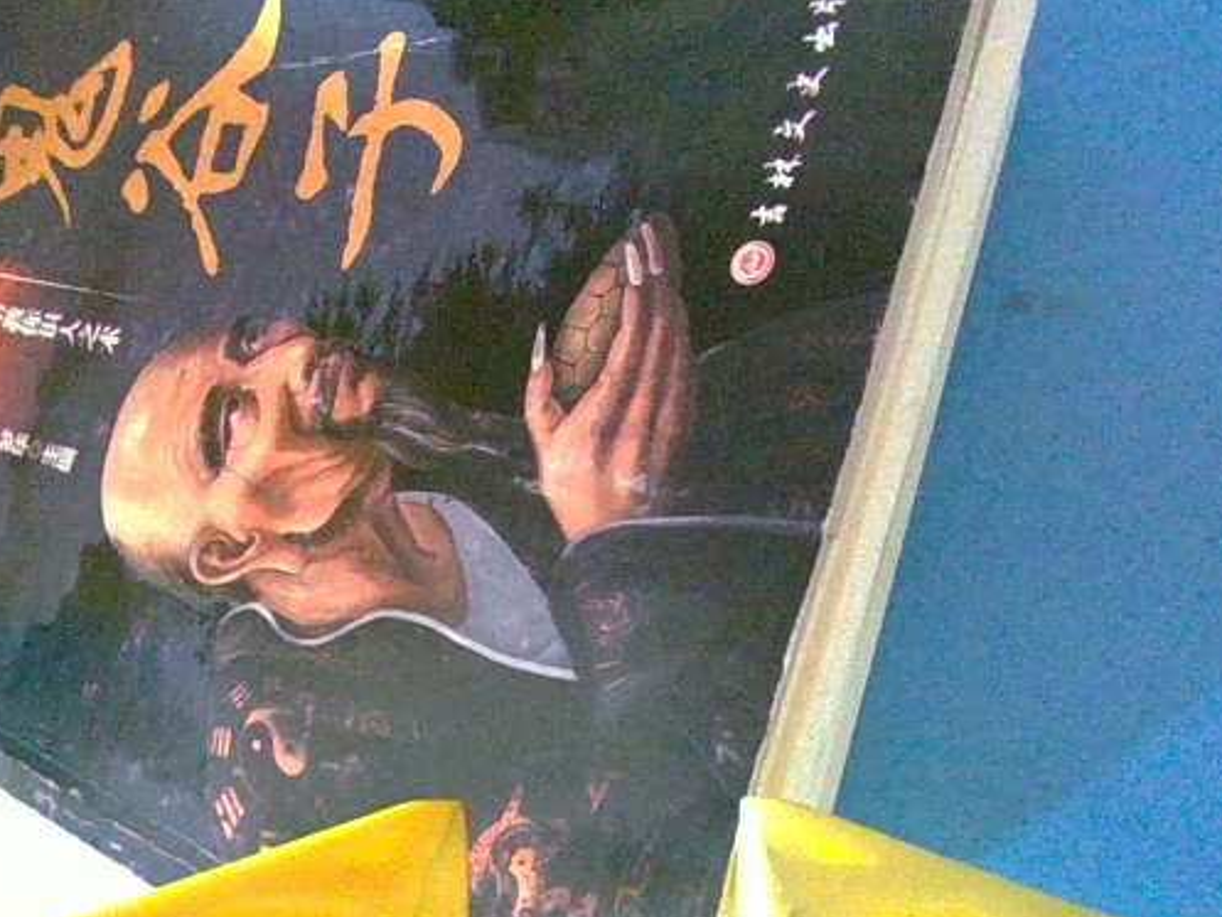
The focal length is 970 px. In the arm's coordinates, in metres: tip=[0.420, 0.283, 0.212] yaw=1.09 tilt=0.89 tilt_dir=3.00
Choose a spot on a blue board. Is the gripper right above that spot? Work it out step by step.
Blue board: pixel (1181, 406)
Going straight down, the gripper lands at: (630, 850)
Error right in the picture ≈ 0.066 m
Error up in the picture ≈ 0.058 m
Picture right, in the arm's axes = (cos(yaw), sin(yaw)) = (cos(1.09), sin(1.09)) = (0.462, 0.887)
Picture up, in the arm's axes = (-sin(yaw), cos(yaw)) = (-0.887, 0.462)
Move = error right · picture right + error up · picture up = 0.066 · (0.462, 0.887) + 0.058 · (-0.887, 0.462) = (-0.021, 0.085) m
Target = tip + move = (0.420, 0.283) + (-0.021, 0.085) = (0.399, 0.368) m
Distance to move = √((-0.021)² + 0.085²) = 0.088 m
Lined up (within 0.02 m)? 0.088 ≥ 0.02, so no
